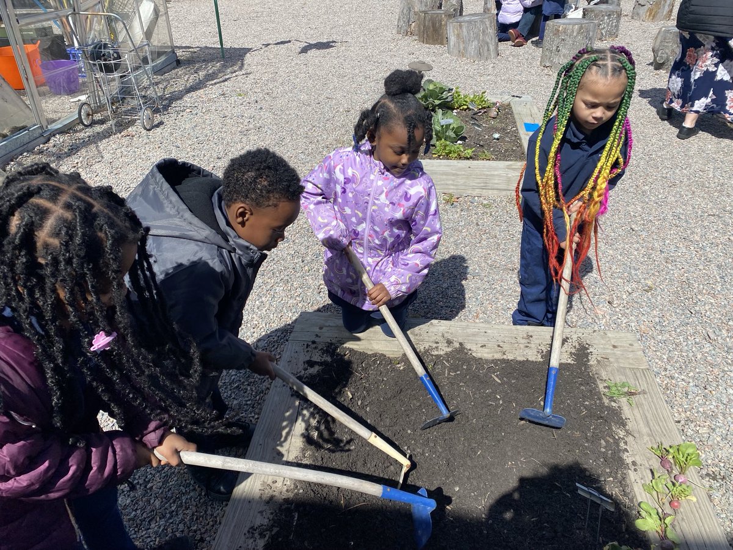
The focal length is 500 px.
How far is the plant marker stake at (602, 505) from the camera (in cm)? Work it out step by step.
Endpoints: (585, 486), (597, 545)
Physical size ≈ 24.3 cm
Apparent size = √((597 - 585)² + (545 - 486)²) = 60 px
Depth = focal length · physical size / apparent size = 500 · 24.3 / 60 = 202.5 cm
